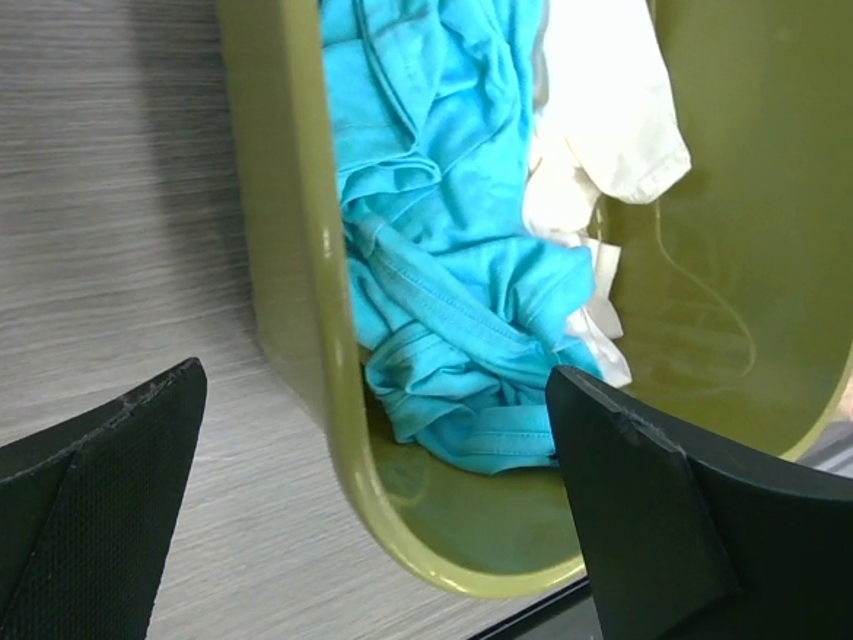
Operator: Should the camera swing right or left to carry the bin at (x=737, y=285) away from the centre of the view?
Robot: left
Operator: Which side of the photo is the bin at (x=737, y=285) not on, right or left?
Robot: left
